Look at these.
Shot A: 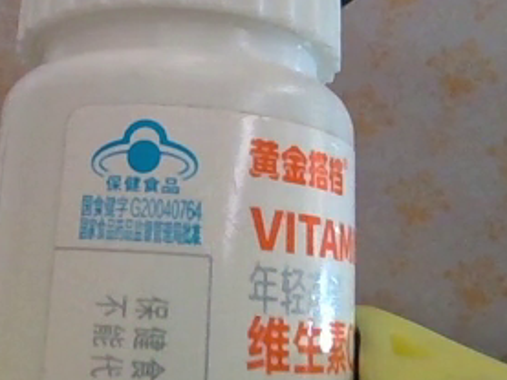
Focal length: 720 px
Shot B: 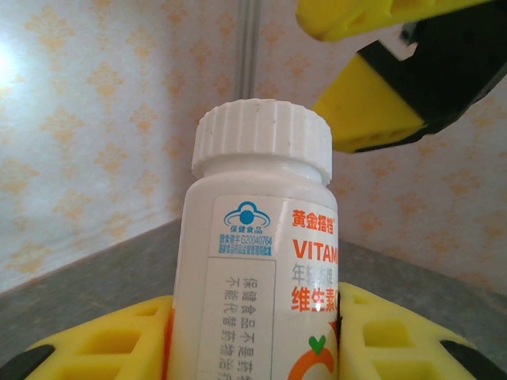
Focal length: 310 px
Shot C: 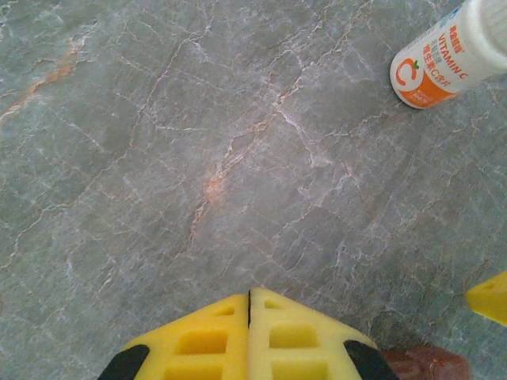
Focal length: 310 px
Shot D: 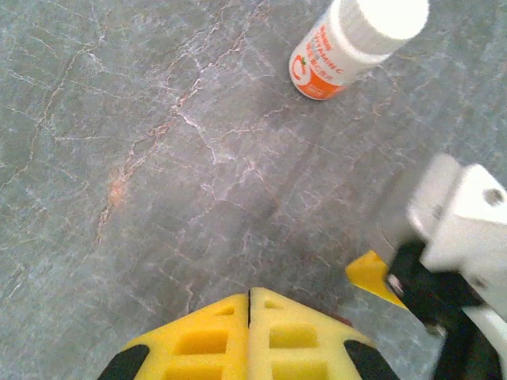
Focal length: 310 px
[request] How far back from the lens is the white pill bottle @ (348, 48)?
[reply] around 164 millimetres
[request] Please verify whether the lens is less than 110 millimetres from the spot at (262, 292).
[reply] yep
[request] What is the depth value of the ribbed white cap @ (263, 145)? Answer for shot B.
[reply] around 73 millimetres
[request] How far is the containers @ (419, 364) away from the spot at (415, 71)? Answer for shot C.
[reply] around 167 millimetres
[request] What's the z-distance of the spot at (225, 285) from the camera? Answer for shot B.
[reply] around 65 millimetres
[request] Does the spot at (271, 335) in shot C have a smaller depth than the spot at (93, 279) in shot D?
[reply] yep
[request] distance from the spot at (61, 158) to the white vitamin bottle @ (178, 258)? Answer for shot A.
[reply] around 15 millimetres
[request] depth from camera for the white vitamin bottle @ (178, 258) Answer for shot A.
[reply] around 66 millimetres
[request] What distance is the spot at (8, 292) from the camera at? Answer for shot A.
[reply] around 70 millimetres
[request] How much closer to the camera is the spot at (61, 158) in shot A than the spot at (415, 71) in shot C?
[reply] 118 millimetres
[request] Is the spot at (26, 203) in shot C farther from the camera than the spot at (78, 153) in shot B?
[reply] nope
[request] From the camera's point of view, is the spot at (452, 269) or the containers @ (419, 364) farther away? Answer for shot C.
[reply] the spot at (452, 269)
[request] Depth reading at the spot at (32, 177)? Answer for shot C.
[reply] around 152 millimetres
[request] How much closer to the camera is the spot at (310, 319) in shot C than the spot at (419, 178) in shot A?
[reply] 609 millimetres
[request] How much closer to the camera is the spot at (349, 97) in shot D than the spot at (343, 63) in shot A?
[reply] 417 millimetres
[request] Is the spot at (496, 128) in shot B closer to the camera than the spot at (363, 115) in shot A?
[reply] yep
